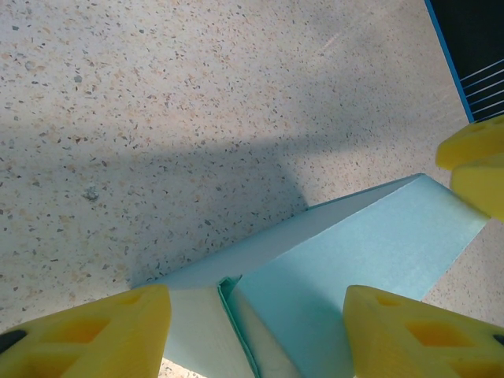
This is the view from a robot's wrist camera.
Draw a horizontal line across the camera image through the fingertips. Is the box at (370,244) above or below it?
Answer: above
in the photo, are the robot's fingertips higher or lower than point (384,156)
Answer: lower
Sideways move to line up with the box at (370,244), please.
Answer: right: 4.6 centimetres
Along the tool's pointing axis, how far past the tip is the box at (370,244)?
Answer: 3.4 centimetres
